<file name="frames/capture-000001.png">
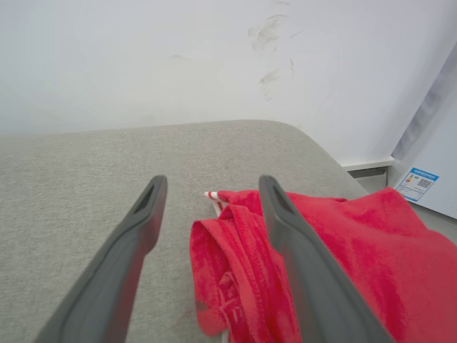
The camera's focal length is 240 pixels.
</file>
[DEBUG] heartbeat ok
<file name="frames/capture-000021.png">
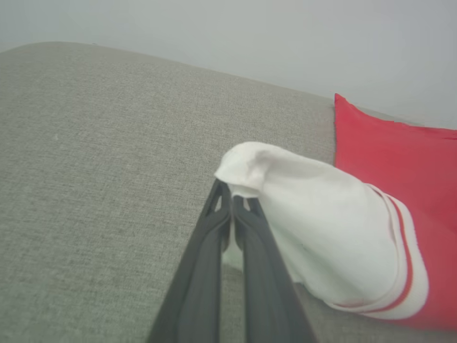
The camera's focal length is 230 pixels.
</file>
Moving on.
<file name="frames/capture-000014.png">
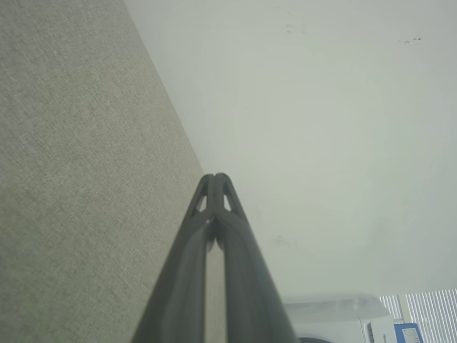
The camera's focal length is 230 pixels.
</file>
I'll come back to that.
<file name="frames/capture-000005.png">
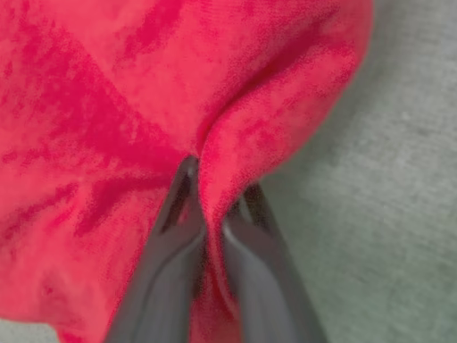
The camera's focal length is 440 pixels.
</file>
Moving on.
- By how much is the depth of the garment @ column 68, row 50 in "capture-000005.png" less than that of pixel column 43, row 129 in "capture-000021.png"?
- 0.091 meters
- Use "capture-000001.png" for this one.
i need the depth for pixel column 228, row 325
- ~0.128 meters
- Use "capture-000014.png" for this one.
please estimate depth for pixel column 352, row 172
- ~0.704 meters
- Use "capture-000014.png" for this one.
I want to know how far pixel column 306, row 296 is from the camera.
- ~1.128 meters
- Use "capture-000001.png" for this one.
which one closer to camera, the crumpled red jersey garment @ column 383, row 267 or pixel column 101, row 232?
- the crumpled red jersey garment @ column 383, row 267
